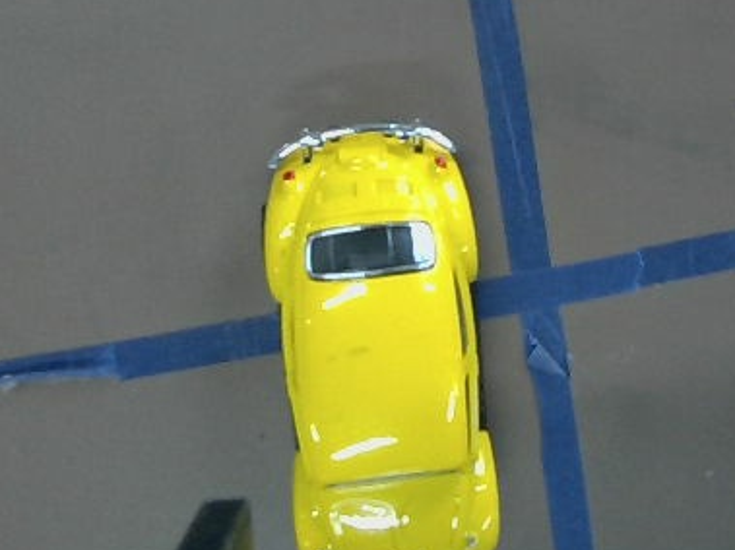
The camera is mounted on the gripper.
1. what correction lines the end effector up with the yellow beetle car at [369, 229]? horizontal and vertical
Tell me briefly.
1.2 inches left and 1.8 inches up to line up with the yellow beetle car at [369, 229].
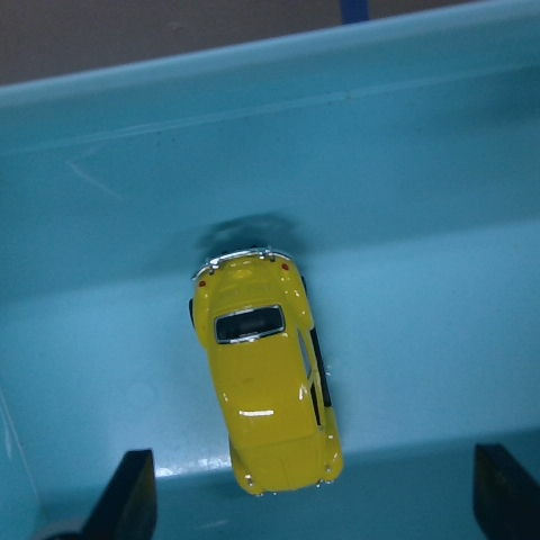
2. what correction lines the end effector up with the yellow beetle car at [251, 315]? horizontal and vertical
Tell me briefly.
0.8 inches left and 1.4 inches up to line up with the yellow beetle car at [251, 315].
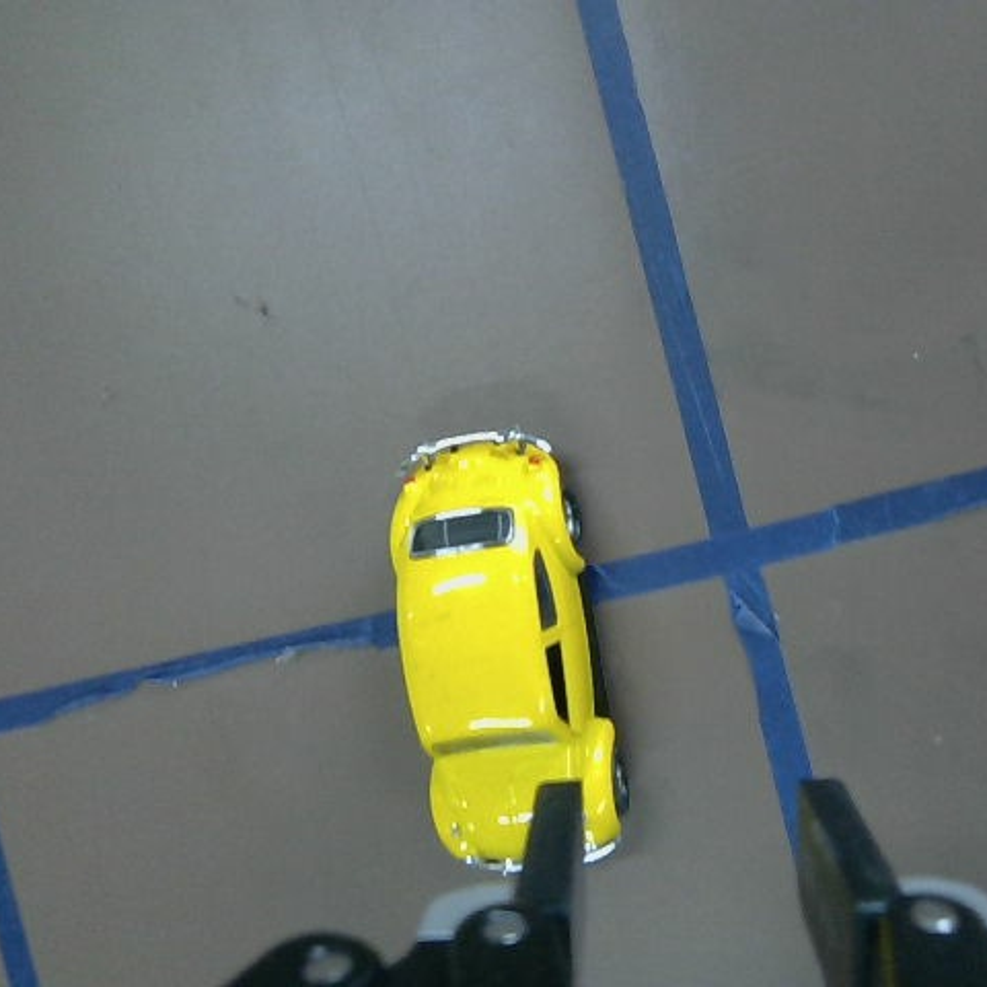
3. what correction lines the end effector up with the yellow beetle car at [494, 615]? horizontal and vertical
Tell me briefly.
1.6 inches left and 0.8 inches up to line up with the yellow beetle car at [494, 615].
